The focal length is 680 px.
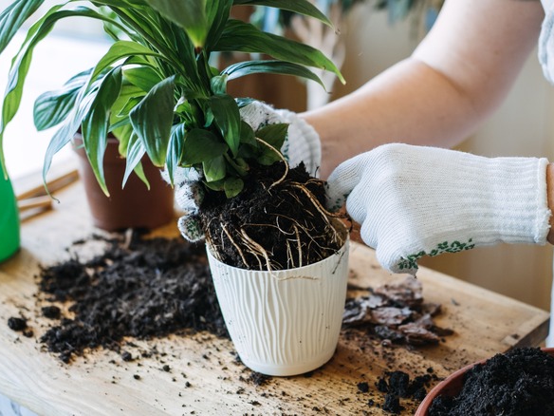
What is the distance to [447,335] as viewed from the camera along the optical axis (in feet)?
3.28

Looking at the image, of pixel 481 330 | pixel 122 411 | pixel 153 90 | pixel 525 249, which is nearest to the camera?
pixel 153 90

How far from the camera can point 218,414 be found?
0.84 meters

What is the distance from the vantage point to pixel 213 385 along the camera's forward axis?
90cm

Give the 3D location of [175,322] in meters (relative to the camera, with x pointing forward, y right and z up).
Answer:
(1.04, -0.15, -0.17)

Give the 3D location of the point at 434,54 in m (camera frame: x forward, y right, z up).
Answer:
(1.18, 0.28, 0.27)

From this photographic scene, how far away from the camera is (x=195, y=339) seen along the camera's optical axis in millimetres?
1011

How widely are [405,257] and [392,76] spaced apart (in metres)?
0.47

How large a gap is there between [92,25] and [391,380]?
182 cm

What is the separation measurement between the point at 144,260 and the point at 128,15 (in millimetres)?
559

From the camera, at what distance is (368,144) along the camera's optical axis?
3.63 ft

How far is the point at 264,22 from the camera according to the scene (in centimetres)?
204

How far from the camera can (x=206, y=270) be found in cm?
116

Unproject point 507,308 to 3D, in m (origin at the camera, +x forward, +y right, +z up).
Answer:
(1.07, 0.37, -0.16)

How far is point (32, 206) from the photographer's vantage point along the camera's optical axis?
4.72ft

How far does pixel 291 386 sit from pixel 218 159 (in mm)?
317

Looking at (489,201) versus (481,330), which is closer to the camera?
(489,201)

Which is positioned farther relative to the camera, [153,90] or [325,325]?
[325,325]

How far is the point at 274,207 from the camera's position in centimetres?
84

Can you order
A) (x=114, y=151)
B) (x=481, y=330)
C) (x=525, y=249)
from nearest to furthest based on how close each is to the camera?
1. (x=481, y=330)
2. (x=114, y=151)
3. (x=525, y=249)

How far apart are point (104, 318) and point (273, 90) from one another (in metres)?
1.67

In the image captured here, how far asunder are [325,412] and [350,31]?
1.90 m

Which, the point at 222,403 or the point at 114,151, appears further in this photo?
the point at 114,151
